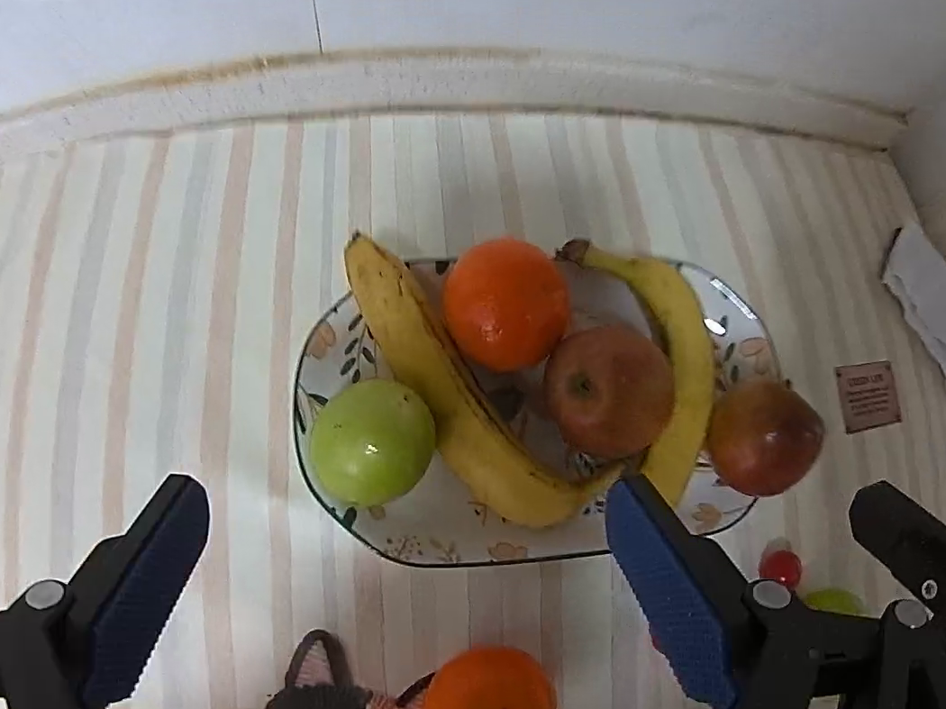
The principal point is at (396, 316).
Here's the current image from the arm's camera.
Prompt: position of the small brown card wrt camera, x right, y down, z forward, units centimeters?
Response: [34.2, 4.6, 30.1]

